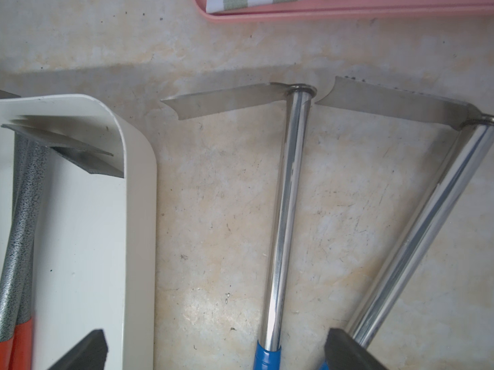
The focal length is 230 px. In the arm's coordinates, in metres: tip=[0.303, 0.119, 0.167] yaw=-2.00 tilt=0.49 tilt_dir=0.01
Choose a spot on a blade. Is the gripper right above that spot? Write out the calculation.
Blade: pixel (353, 95)
Where the gripper would land: (251, 247)
Error right in the image ≈ 0.096 m
Error up in the image ≈ 0.143 m
Image right, in the arm's axes = (cos(yaw), sin(yaw)) = (cos(-2.00), sin(-2.00)) = (-0.416, -0.909)
Image up, in the arm's axes = (-sin(yaw), cos(yaw)) = (0.909, -0.416)
Move = error right × image right + error up × image up = 0.096 × (-0.416, -0.909) + 0.143 × (0.909, -0.416) = (0.090, -0.147) m
Goal = tip + move = (0.303, 0.119) + (0.090, -0.147) = (0.393, -0.028) m
Length of the move = √(0.090² + (-0.147)²) = 0.172 m
Lined up (within 0.02 m)? 0.172 ≥ 0.02, so no
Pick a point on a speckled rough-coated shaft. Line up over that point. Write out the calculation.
Speckled rough-coated shaft: pixel (28, 197)
Where the gripper would land: (251, 247)
Error right in the image ≈ -0.249 m
Error up in the image ≈ 0.049 m
Image right, in the arm's axes = (cos(yaw), sin(yaw)) = (cos(-2.00), sin(-2.00)) = (-0.416, -0.909)
Image up, in the arm's axes = (-sin(yaw), cos(yaw)) = (0.909, -0.416)
Move = error right × image right + error up × image up = -0.249 × (-0.416, -0.909) + 0.049 × (0.909, -0.416) = (0.148, 0.206) m
Goal = tip + move = (0.303, 0.119) + (0.148, 0.206) = (0.451, 0.325) m
Length of the move = √(0.148² + 0.206²) = 0.254 m
Lined up to begin with (within 0.02 m)? 0.254 ≥ 0.02, so no
